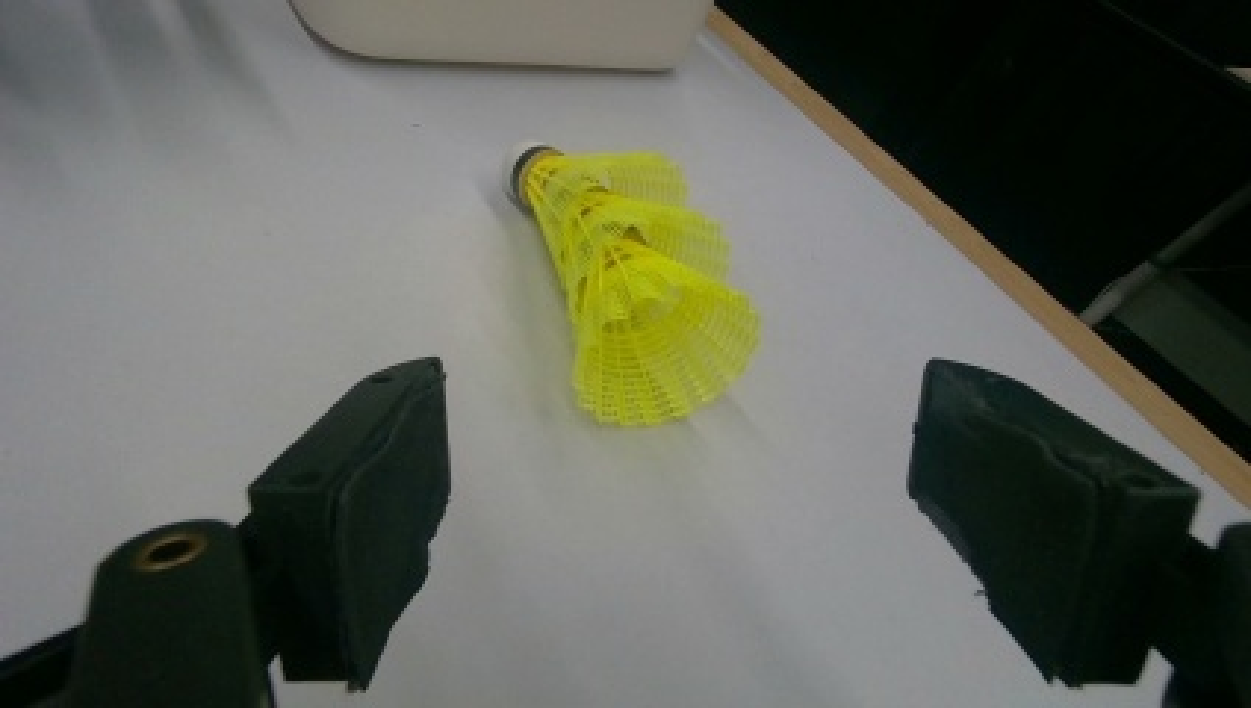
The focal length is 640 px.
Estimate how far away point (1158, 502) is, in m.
0.06
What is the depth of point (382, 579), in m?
0.07
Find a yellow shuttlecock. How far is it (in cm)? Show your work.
Position in the image: (665, 325)
Endpoints: (601, 158), (687, 415)
Apparent size = √((687 - 601)² + (415 - 158)²) = 271 px
Actual size ≈ 10.2 cm
Depth = focal length · actual size / apparent size = 640 · 10.2 / 271 = 24.1 cm
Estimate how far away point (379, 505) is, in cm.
7.2
